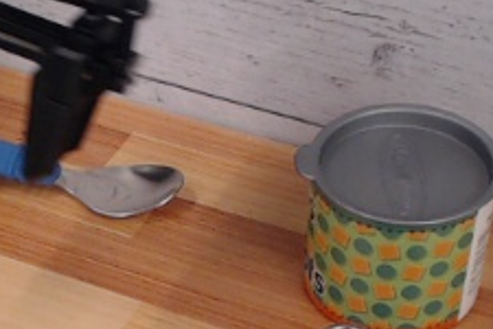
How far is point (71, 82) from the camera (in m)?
0.400
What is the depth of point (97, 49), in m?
0.400
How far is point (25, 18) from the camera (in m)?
0.412
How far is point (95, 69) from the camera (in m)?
0.405
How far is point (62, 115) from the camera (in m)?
0.408
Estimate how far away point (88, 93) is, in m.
0.409
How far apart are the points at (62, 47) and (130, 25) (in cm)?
2.1
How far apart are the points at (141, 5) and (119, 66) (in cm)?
2.0
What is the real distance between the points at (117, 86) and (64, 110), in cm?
1.8
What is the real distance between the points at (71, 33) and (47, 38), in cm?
0.9
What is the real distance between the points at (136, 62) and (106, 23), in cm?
1.5
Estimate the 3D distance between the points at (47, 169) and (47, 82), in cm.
3.2
